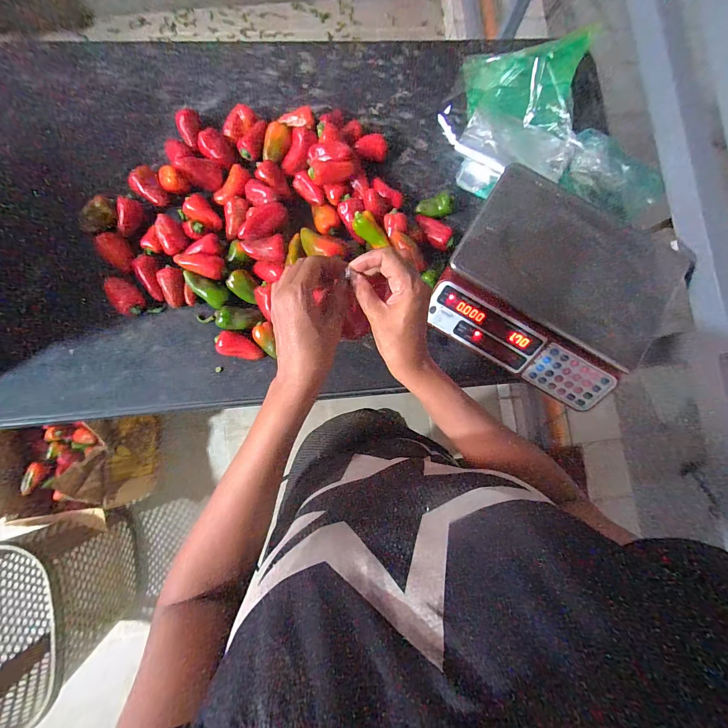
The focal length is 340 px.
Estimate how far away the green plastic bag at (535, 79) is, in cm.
65.5
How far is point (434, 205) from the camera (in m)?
0.639
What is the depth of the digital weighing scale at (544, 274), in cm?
57.9
